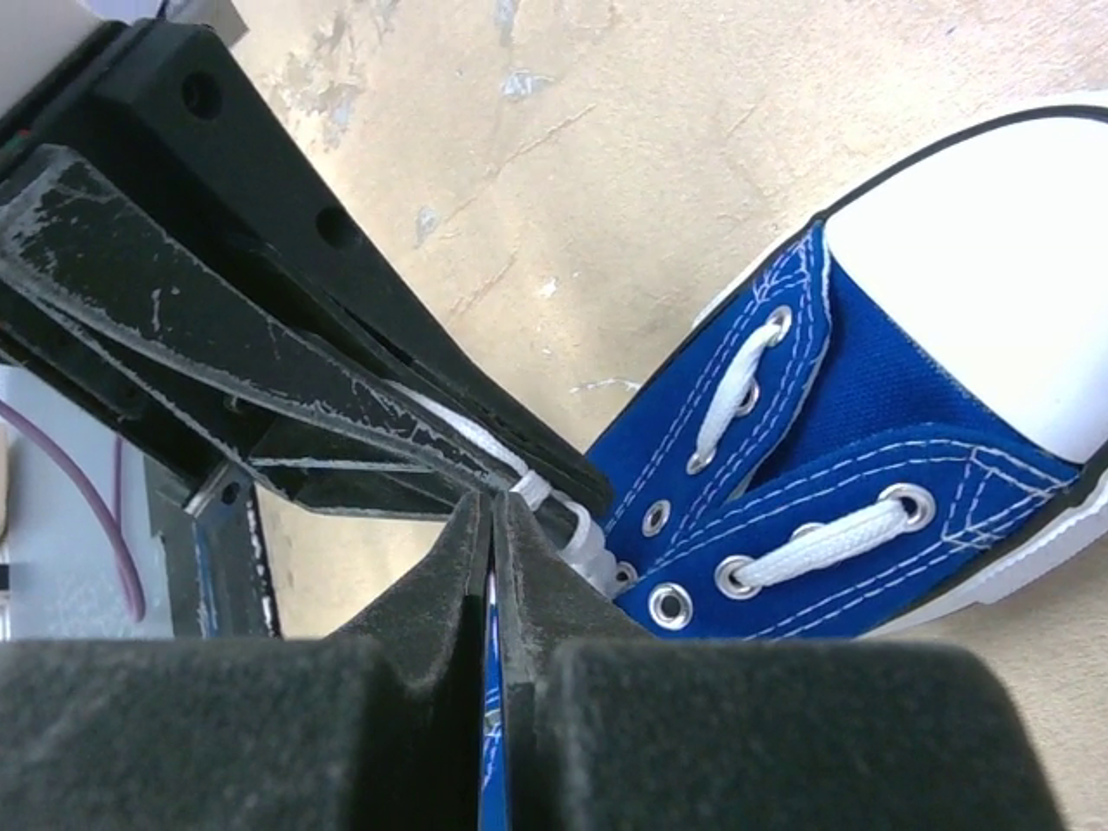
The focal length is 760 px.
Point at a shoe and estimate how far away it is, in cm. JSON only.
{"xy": [930, 399], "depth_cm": 13.6}
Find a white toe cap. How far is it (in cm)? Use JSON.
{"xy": [1027, 246], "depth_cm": 12.9}
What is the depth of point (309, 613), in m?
0.364
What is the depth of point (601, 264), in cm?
25.2
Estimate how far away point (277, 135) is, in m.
0.139
